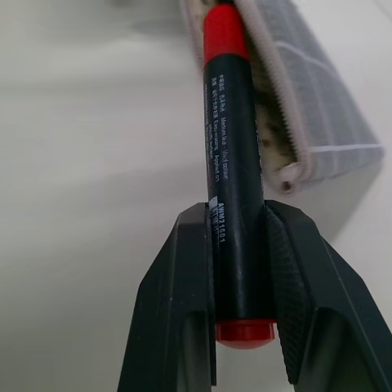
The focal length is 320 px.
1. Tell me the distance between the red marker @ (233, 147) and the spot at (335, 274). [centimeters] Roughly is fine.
5
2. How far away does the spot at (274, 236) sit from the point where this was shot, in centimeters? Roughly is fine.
8
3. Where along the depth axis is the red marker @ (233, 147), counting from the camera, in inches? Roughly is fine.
4
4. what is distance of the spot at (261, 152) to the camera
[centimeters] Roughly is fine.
12
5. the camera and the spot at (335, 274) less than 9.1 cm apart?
yes
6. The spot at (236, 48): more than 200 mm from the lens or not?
no
